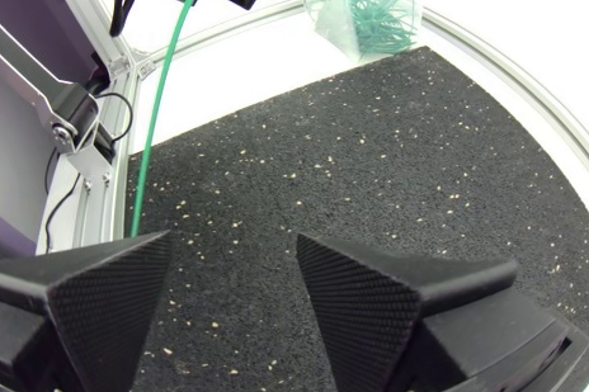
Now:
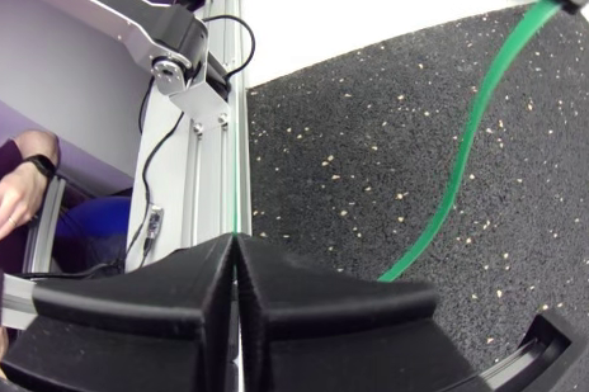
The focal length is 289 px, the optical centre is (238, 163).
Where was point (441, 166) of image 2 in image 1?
[270, 199]
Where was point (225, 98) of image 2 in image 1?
[109, 161]
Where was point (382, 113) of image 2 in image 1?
[226, 165]
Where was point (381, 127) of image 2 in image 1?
[224, 176]
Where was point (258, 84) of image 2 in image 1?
[137, 151]
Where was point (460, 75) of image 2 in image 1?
[296, 128]
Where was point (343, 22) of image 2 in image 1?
[211, 99]
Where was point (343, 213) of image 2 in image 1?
[190, 242]
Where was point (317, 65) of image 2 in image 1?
[183, 134]
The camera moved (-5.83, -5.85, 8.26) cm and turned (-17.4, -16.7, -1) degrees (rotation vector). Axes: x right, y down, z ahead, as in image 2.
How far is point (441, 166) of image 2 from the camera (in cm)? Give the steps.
Match in image 1: (270, 199)
Lens distortion: too large to triangulate
Depth by eye ~ 22.3 cm
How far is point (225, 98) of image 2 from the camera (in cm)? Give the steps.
Match in image 1: (109, 161)
Lens distortion: too large to triangulate
Depth by eye ~ 37.3 cm
